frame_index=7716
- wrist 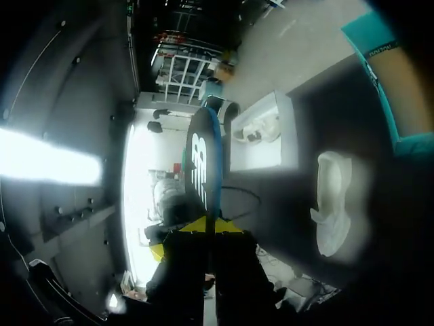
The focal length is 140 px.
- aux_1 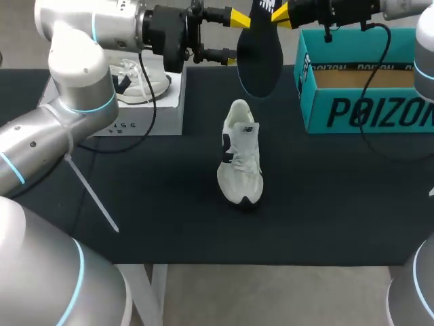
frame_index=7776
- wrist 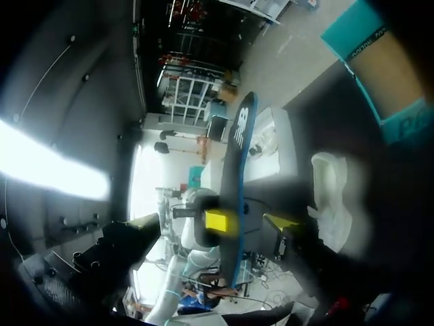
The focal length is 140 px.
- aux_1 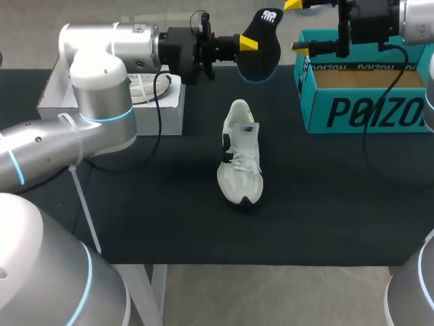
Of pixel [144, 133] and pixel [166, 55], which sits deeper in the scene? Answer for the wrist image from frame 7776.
pixel [144, 133]

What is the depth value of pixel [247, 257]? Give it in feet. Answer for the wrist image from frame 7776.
6 feet

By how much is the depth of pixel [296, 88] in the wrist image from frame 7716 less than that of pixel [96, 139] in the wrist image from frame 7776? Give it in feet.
7 feet

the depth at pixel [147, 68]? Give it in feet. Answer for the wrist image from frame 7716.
12 feet

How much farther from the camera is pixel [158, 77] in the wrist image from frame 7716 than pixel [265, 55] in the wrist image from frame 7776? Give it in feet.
5 feet

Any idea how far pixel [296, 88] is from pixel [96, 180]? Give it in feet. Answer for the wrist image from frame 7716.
15 feet

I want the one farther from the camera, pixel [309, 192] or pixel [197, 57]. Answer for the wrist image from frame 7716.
pixel [197, 57]

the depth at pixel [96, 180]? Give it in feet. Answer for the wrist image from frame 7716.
10 feet

